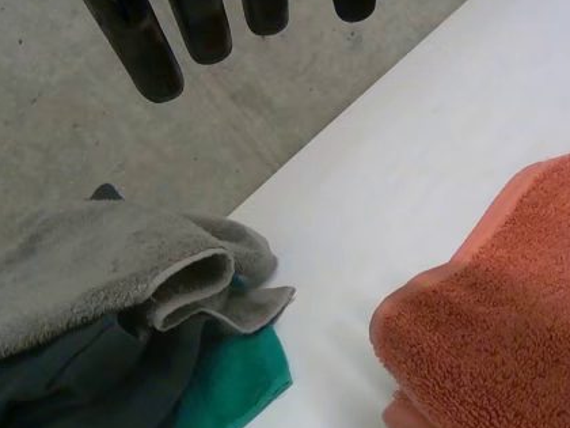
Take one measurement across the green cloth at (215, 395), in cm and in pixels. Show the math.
Physical span: about 8.6 cm
Edge pixels: (175, 427), (279, 345)
Span in the image = sqrt((279 - 175)^2 + (427 - 345)^2) = 132 px
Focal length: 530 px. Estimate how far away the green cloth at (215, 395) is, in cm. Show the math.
Distance = focal length * physical span / span in the image = 530 * 8.6 / 132 = 34.5 cm
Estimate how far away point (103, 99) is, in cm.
65.6
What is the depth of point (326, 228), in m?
0.500
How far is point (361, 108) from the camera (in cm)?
74.7
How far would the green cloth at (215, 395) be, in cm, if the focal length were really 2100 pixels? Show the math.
Distance = focal length * physical span / span in the image = 2100 * 8.6 / 132 = 136.8 cm
